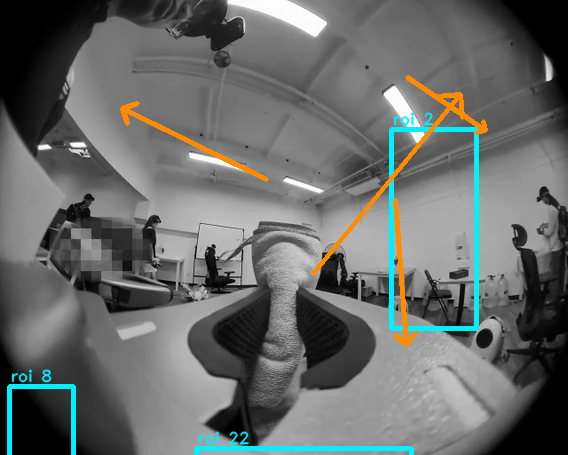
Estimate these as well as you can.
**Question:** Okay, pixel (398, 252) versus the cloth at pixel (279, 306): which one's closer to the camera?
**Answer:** the cloth at pixel (279, 306)

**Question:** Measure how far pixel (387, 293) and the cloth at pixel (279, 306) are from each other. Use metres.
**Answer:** 3.79 meters

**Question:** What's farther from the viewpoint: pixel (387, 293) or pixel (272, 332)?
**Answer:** pixel (387, 293)

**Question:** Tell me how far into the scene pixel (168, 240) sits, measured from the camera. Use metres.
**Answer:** 2.84 meters

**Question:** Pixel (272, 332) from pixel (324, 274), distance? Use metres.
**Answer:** 2.88 meters

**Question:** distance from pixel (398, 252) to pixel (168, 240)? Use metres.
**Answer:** 5.63 meters

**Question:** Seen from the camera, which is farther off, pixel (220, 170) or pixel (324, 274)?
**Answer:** pixel (220, 170)

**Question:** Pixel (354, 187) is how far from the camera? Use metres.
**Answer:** 3.10 meters

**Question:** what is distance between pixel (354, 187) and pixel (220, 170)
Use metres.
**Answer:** 3.55 meters

